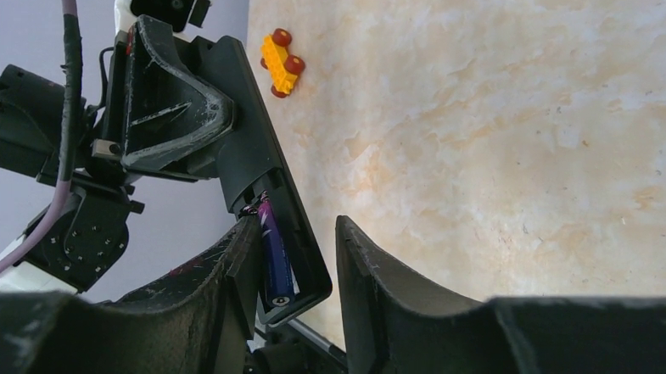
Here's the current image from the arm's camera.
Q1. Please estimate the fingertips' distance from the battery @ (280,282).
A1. 2.5 centimeters

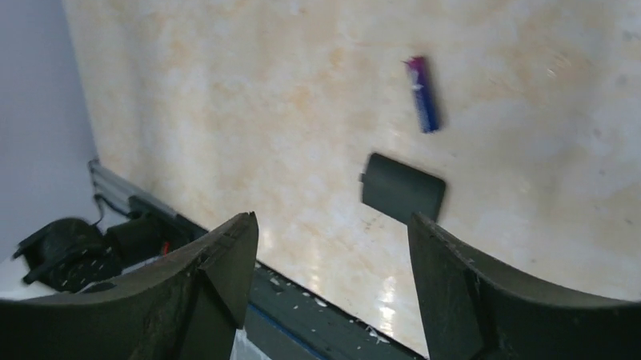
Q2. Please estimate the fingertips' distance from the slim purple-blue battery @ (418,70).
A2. 10.3 centimeters

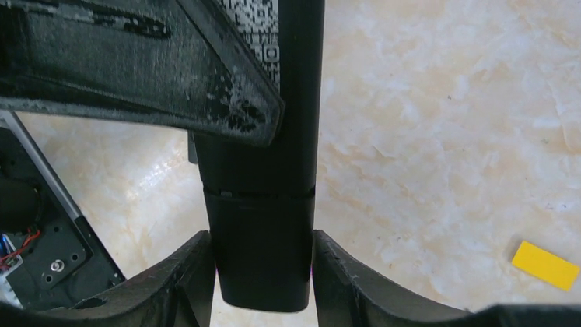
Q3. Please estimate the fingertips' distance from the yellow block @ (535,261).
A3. 30.5 centimeters

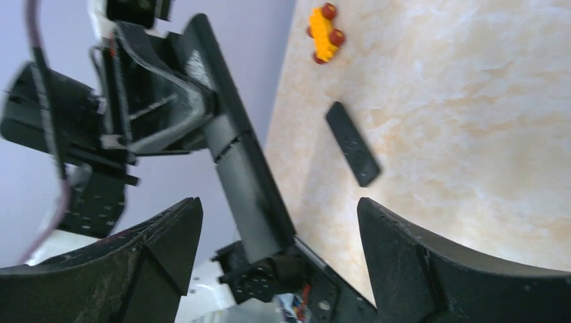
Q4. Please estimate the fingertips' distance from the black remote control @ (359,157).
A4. 29.0 centimeters

